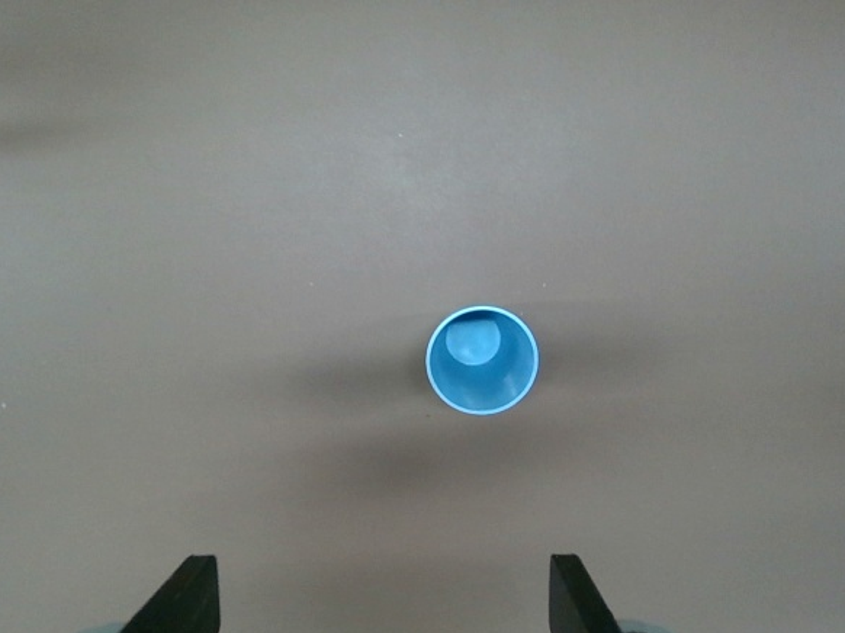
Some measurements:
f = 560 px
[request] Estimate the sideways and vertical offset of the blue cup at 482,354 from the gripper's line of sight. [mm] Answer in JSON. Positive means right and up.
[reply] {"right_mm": 64, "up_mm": 33}
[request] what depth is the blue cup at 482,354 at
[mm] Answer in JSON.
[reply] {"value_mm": 495}
